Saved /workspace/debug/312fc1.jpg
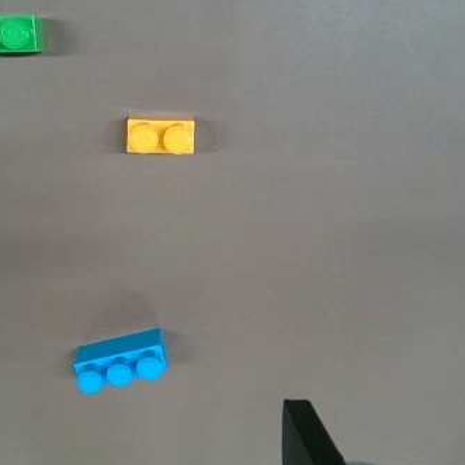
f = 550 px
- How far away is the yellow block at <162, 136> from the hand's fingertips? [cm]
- About 36.4 centimeters straight-line.
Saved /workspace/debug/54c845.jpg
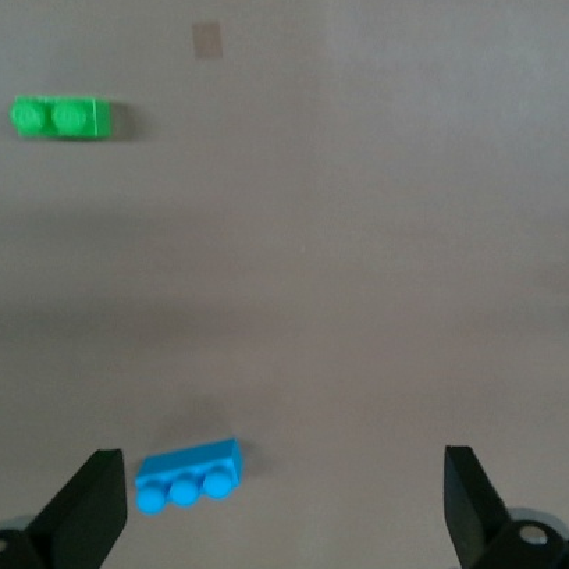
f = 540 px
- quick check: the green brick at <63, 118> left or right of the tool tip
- Left, that's it.
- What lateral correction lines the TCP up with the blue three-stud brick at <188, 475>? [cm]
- 11.6 centimeters to the left, more or less.
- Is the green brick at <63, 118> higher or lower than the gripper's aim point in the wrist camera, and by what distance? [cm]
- A correction of 14.4 centimeters up.
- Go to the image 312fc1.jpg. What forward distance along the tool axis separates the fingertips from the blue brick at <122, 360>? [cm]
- It's 39.4 centimeters.
